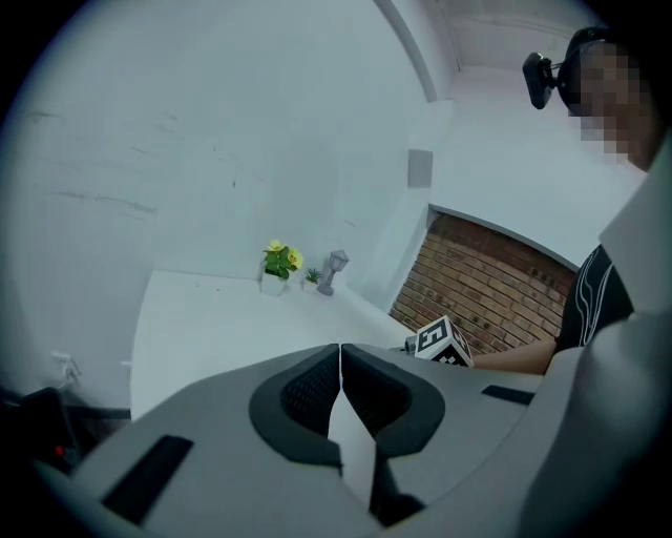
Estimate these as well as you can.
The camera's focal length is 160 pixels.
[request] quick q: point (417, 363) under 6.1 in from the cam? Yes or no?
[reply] yes
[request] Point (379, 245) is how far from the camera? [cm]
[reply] 90.6 cm
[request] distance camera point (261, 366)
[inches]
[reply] 2.6 in
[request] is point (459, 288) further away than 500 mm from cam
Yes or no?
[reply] yes
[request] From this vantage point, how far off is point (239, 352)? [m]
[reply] 0.224 m
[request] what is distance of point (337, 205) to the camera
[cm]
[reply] 57.7 cm
